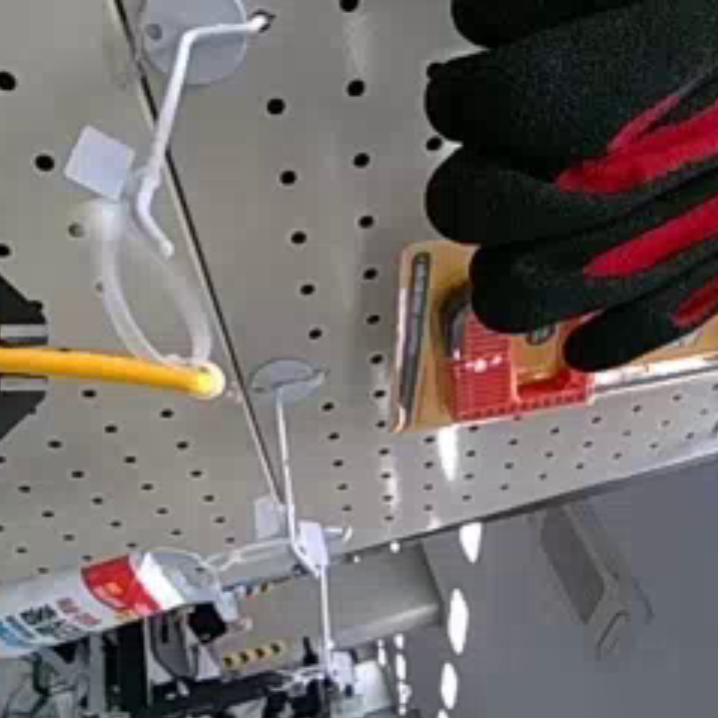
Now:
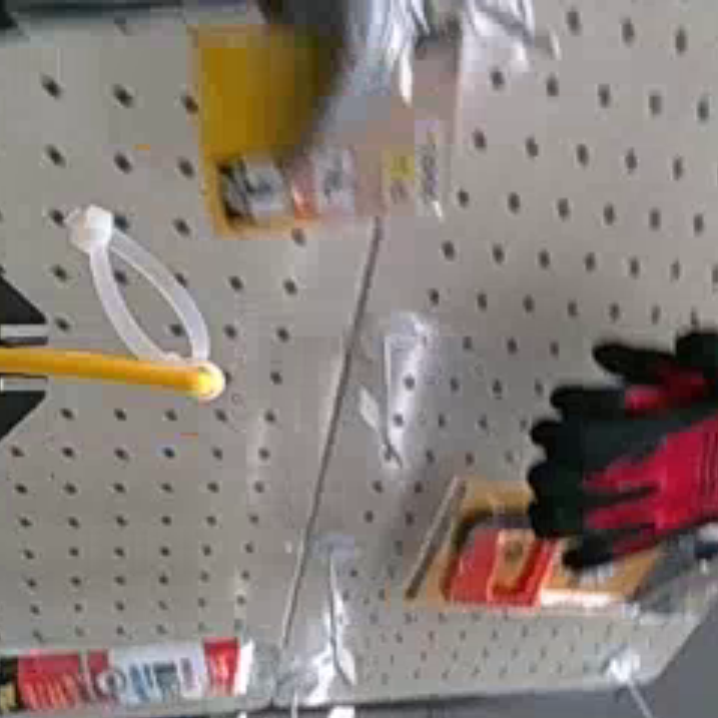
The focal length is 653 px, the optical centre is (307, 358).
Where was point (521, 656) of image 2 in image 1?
[597, 444]
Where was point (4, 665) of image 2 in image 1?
out of view
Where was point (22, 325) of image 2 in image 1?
on the gripper
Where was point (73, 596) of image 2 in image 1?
out of view
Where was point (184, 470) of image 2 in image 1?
hidden
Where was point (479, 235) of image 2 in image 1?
out of view
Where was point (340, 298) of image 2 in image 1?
out of view
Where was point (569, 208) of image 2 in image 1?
out of view
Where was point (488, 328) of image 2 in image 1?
out of view
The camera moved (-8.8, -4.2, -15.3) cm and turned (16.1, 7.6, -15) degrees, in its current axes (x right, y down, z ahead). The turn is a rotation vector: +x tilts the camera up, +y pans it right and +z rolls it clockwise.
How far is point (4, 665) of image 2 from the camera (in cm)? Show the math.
Match in image 1: out of view, so can't triangulate
Estimated depth ≈ 33.9 cm
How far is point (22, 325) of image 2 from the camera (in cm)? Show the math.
Match in image 1: it moves with the camera, so can't triangulate
Estimated depth ≈ 15.6 cm
